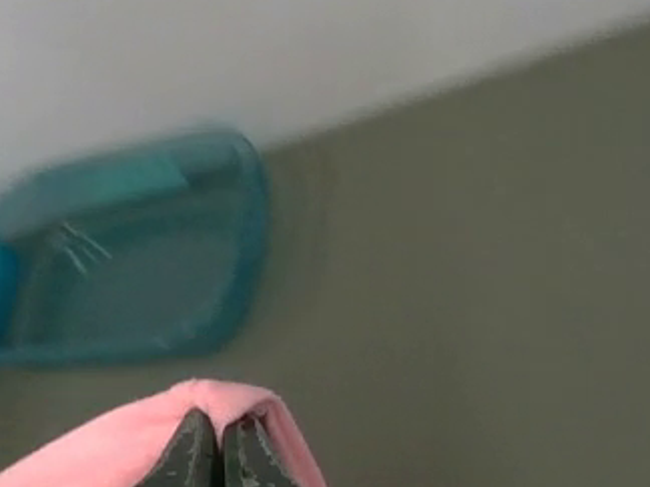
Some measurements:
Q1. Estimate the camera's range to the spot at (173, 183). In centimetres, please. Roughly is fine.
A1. Close to 86 centimetres.

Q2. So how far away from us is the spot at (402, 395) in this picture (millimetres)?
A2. About 651 millimetres.

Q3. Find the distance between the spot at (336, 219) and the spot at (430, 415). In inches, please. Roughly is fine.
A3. Roughly 9 inches.

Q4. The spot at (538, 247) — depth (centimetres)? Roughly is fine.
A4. Around 68 centimetres.

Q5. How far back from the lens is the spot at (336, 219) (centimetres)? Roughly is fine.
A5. Roughly 78 centimetres from the viewpoint.

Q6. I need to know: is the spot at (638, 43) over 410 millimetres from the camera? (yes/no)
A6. yes

